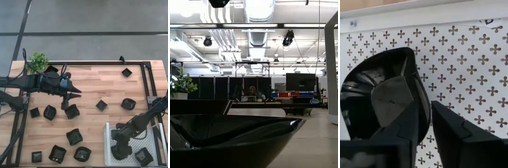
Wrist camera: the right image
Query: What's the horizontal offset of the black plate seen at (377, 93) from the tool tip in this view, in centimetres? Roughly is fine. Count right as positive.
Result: -4
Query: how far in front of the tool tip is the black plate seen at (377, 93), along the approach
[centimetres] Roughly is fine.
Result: 3
